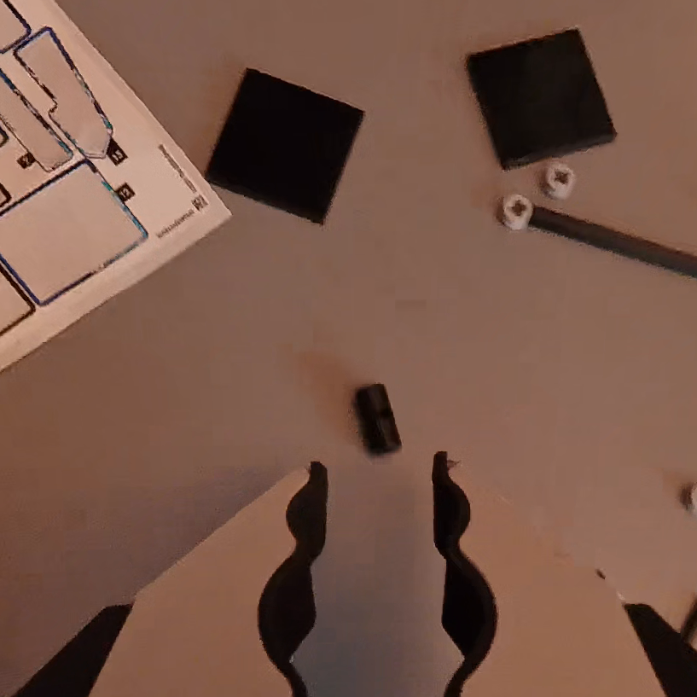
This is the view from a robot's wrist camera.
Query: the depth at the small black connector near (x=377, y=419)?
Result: 6.6 in
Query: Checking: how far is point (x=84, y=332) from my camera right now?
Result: 7.1 in
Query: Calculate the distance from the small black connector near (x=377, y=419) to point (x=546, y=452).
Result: 1.8 in
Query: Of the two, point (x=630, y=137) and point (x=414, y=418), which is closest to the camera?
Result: Point (x=414, y=418)
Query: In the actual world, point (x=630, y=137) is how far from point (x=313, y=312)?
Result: 3.9 in
